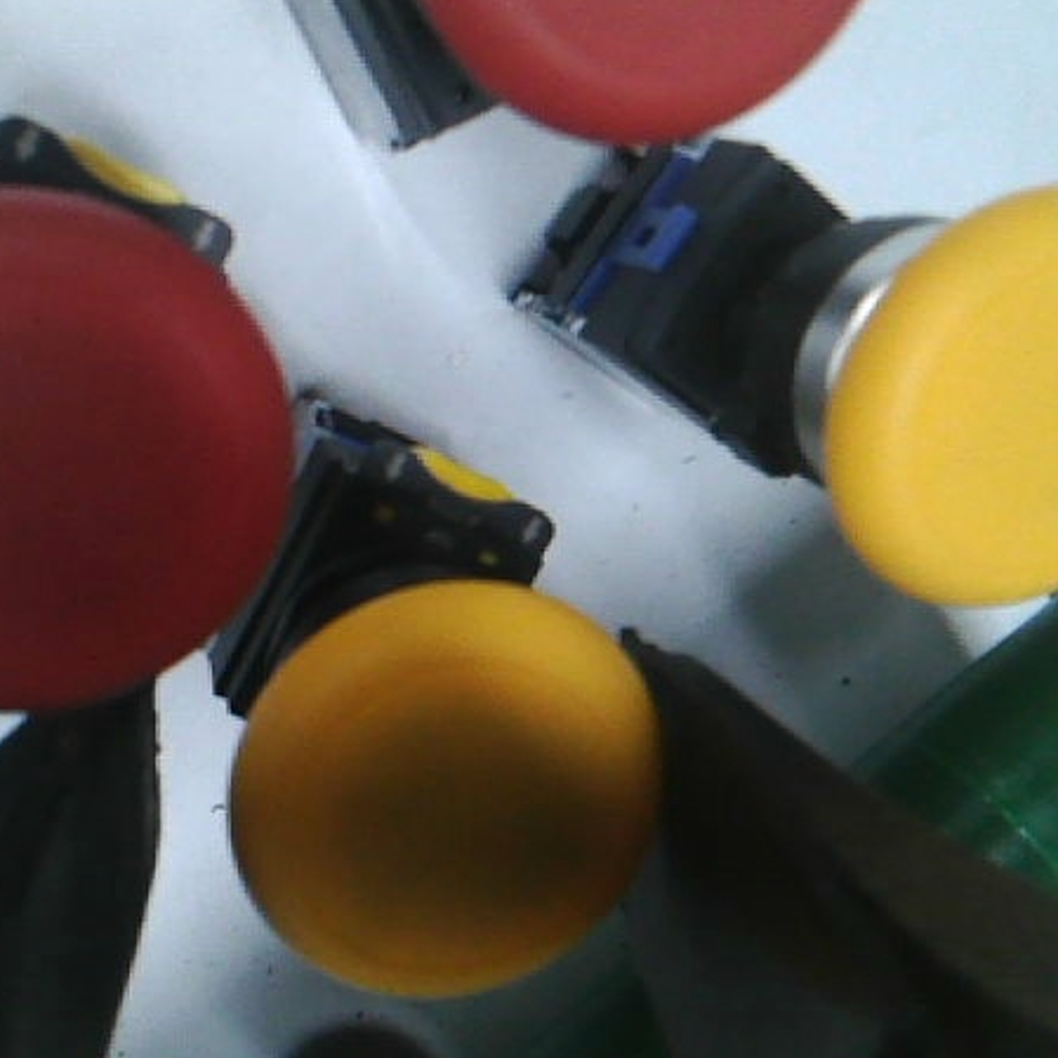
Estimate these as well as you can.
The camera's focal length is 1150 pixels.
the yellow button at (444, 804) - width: 3.8 cm
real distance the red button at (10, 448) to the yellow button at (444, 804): 4.8 cm
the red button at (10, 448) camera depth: 8.0 cm
